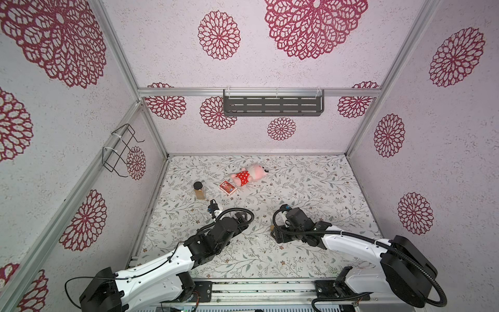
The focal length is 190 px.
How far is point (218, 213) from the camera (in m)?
0.973
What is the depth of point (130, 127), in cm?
85.4
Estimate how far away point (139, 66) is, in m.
0.868
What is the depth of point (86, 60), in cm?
66.7
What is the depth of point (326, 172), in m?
1.154
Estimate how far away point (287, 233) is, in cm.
76.9
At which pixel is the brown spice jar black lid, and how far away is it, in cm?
(199, 193), 97.4 cm
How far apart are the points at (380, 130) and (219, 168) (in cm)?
89.1
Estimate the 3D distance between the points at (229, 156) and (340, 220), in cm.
72.4
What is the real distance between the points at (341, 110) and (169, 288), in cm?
112.1
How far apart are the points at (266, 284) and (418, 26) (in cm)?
116.3
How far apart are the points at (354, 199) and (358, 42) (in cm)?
72.8
